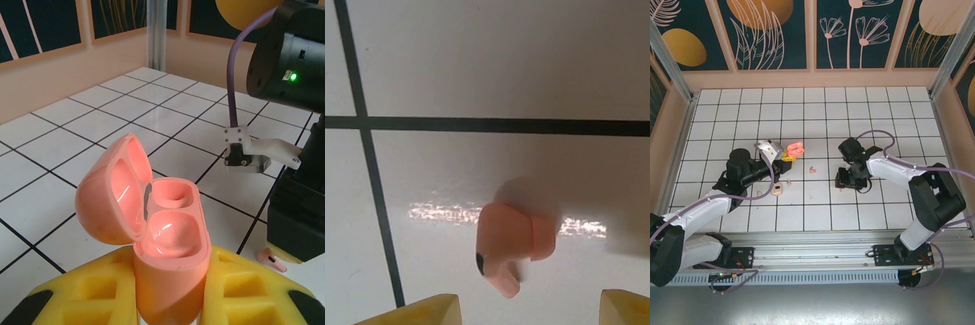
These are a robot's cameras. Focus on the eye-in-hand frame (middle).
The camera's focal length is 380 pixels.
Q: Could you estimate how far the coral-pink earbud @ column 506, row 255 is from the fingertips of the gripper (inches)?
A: About 0.6 in.
